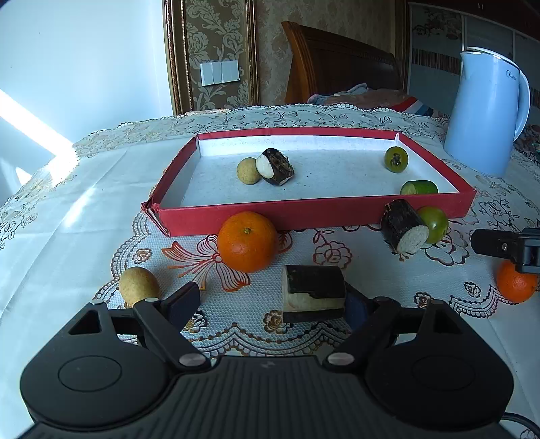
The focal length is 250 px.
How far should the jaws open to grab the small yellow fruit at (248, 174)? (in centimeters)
Best guess: 2.3 centimetres.

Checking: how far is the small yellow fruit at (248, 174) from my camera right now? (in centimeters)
Maybe 26.9 centimetres.

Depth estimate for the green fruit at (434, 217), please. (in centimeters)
18.4 centimetres or so.

